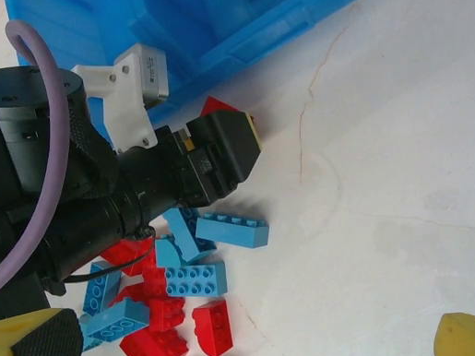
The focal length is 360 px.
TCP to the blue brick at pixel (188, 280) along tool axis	8.7 in.
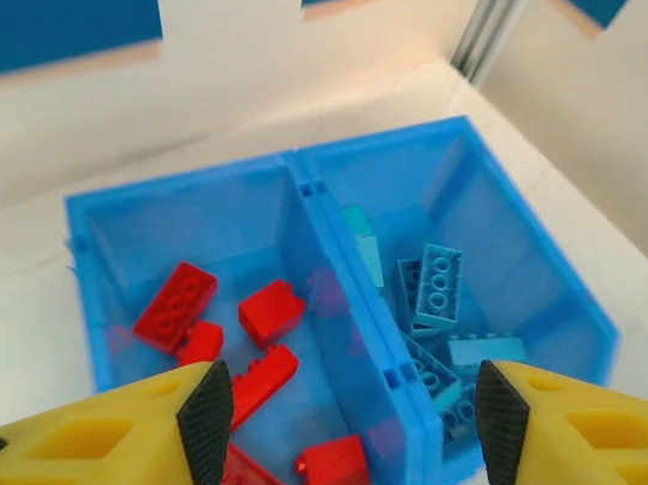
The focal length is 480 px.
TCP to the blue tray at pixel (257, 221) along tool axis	10.4 in.
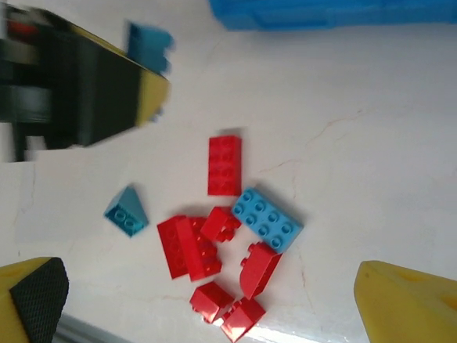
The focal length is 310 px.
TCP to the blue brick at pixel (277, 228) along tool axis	6.2 in.
